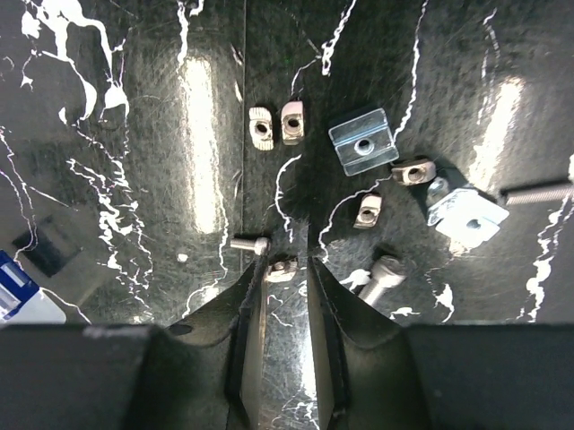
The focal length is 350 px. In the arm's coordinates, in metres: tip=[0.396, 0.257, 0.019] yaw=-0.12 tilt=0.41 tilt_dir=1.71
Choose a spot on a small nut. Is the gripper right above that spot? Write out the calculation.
Small nut: pixel (283, 267)
Where the gripper would land: (288, 252)
Offset right in the image ≈ -0.002 m
Offset up in the image ≈ -0.007 m
Image right, in the arm's axes = (cos(yaw), sin(yaw)) = (cos(-0.12), sin(-0.12)) = (0.993, -0.120)
Image up, in the arm's axes = (-sin(yaw), cos(yaw)) = (0.120, 0.993)
Move = offset right · image right + offset up · image up = -0.002 · (0.993, -0.120) + (-0.007) · (0.120, 0.993) = (-0.003, -0.007) m
Target = tip + move = (0.396, 0.257) + (-0.003, -0.007) = (0.393, 0.250) m
Distance to move = √((-0.003)² + (-0.007)²) = 0.008 m
Lined up (within 0.02 m)? 0.008 < 0.02, so yes
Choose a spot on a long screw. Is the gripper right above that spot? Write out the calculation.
Long screw: pixel (538, 191)
Where the gripper would land: (288, 252)
Offset right in the image ≈ 0.096 m
Offset up in the image ≈ 0.033 m
Image right, in the arm's axes = (cos(yaw), sin(yaw)) = (cos(-0.12), sin(-0.12)) = (0.993, -0.120)
Image up, in the arm's axes = (-sin(yaw), cos(yaw)) = (0.120, 0.993)
Move = offset right · image right + offset up · image up = 0.096 · (0.993, -0.120) + 0.033 · (0.120, 0.993) = (0.099, 0.021) m
Target = tip + move = (0.396, 0.257) + (0.099, 0.021) = (0.495, 0.278) m
Distance to move = √(0.099² + 0.021²) = 0.101 m
Lined up (within 0.02 m)? 0.101 ≥ 0.02, so no
